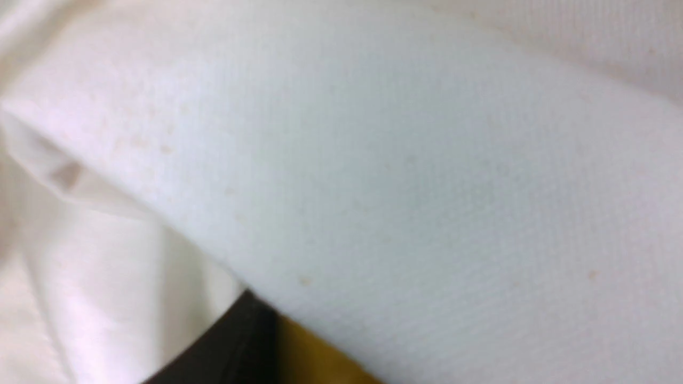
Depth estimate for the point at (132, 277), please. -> The depth is 20.1 cm.
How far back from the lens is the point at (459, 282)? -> I'd say 9.0 cm.
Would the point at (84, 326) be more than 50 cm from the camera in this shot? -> no
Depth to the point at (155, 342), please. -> 19.9 cm from the camera.
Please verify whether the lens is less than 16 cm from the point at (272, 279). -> yes
